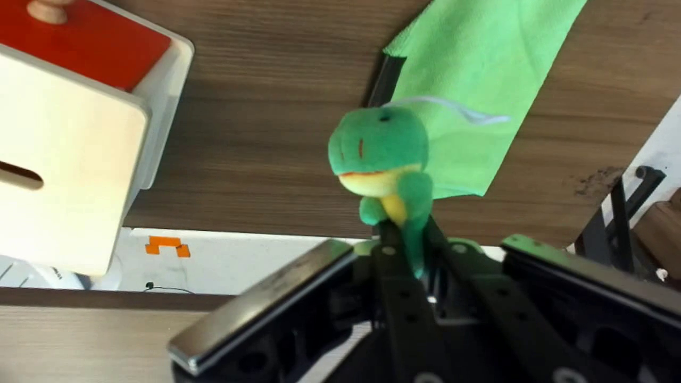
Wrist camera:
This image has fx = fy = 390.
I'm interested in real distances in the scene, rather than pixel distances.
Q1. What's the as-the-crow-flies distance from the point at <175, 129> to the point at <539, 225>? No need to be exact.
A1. about 37 centimeters

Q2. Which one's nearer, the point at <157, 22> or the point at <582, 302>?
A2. the point at <582, 302>

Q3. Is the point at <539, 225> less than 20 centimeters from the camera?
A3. no

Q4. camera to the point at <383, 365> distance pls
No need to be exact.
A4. about 8 centimeters

